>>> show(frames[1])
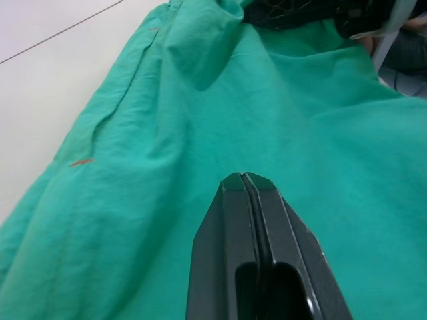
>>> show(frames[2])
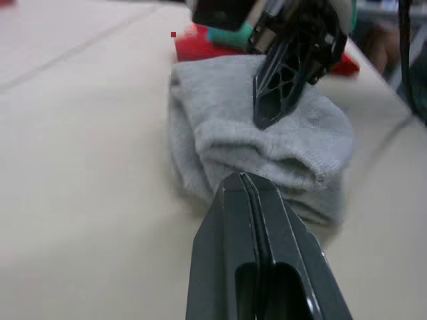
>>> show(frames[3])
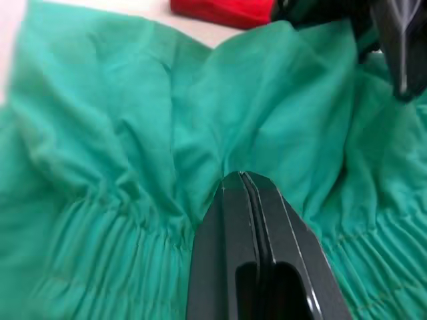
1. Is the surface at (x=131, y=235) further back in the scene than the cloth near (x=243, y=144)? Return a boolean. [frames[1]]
False
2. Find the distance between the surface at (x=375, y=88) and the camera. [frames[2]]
319 millimeters
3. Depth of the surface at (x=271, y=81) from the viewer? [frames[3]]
105 millimeters
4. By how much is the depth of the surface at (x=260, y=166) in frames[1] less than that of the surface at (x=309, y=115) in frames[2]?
28 millimeters
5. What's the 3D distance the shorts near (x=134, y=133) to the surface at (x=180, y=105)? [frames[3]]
25 millimeters
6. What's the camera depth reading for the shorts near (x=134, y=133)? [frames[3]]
91 millimeters
